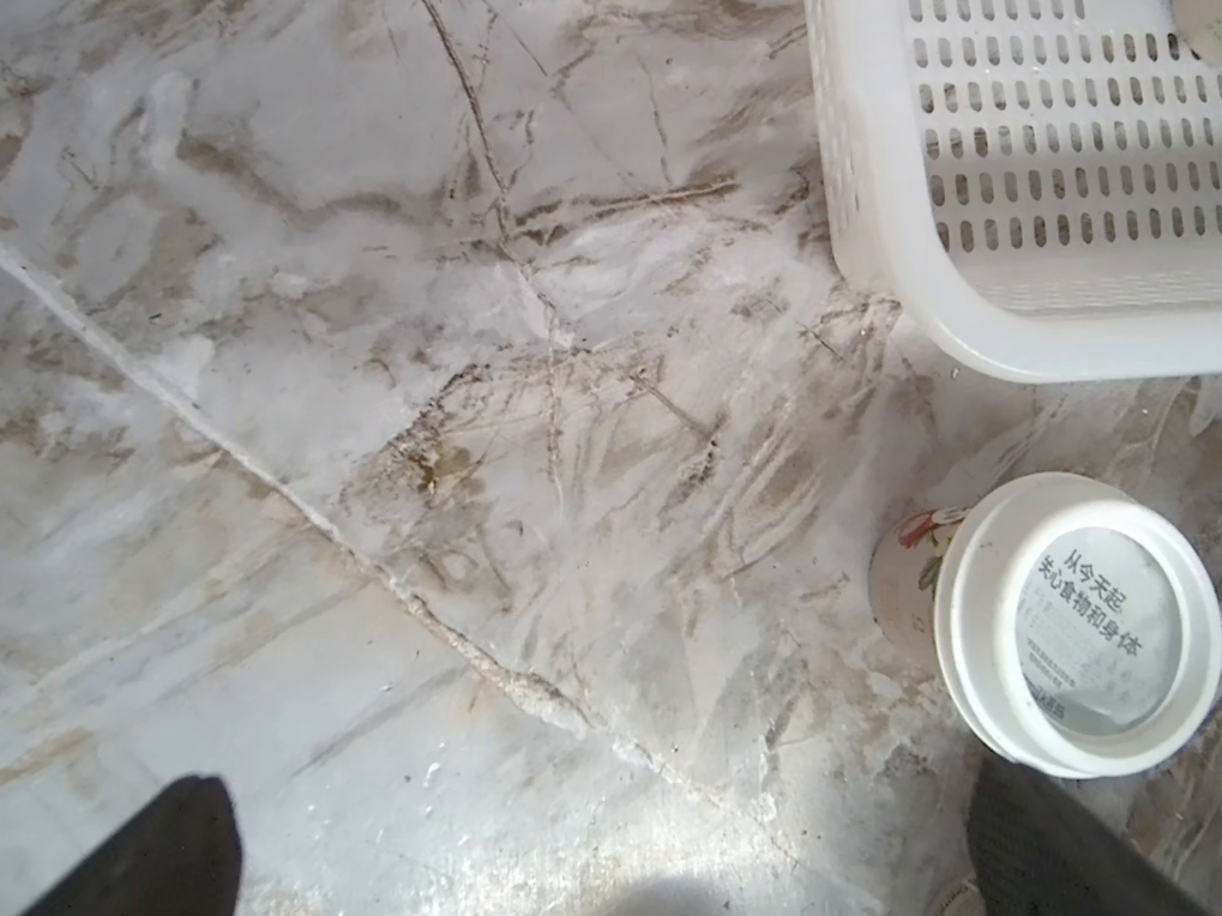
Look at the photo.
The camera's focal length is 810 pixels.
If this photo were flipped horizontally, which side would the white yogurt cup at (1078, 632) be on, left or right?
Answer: left
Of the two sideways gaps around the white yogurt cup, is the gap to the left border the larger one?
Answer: yes
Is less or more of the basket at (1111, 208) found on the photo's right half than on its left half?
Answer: more
